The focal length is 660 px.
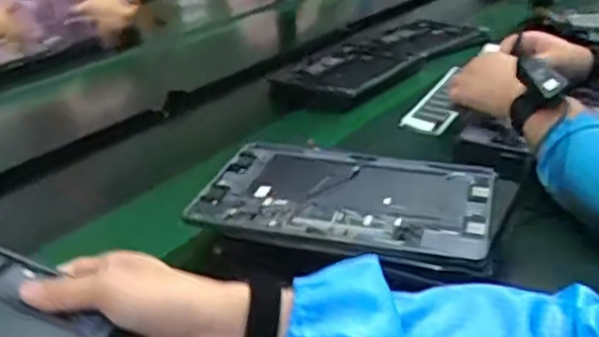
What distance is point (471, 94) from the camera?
2.799 ft

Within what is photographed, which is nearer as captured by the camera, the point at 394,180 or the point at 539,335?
the point at 539,335

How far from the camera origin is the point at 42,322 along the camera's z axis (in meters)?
0.411

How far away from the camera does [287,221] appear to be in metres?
0.558

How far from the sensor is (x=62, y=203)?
0.925m

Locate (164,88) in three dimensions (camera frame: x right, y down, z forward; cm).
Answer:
(-31.5, -18.7, 154.7)

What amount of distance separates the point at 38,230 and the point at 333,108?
46.8 cm

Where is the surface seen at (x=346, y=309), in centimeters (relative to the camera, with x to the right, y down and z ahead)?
(2.9, 8.6, 40.3)

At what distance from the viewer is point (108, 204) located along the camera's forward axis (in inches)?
36.85

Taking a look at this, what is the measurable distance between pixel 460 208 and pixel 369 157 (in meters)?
0.121

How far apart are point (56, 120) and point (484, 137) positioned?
1.071 metres

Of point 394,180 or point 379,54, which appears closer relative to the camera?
point 394,180

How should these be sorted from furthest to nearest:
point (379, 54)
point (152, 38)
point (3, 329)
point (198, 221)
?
point (152, 38)
point (379, 54)
point (198, 221)
point (3, 329)

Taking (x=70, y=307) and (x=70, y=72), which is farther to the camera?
(x=70, y=72)

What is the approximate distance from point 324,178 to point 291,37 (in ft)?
3.882

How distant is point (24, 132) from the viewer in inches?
60.08

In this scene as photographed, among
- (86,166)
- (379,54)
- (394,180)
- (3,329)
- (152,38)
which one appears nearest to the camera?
(3,329)

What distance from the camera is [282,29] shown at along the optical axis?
1749 millimetres

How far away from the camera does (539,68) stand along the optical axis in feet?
2.348

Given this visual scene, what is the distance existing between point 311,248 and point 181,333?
15.4 centimetres

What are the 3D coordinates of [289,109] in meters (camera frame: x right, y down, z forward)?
(-0.016, -0.092, 1.033)

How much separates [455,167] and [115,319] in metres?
0.364

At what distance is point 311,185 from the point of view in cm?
61.7
